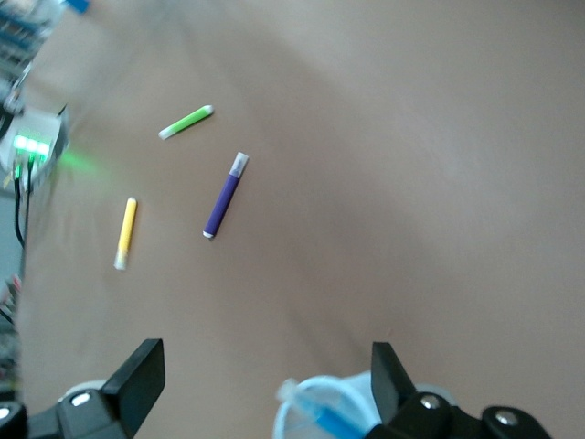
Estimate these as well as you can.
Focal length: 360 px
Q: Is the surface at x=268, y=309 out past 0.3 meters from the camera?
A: yes
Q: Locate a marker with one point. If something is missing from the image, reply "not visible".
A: x=337, y=422
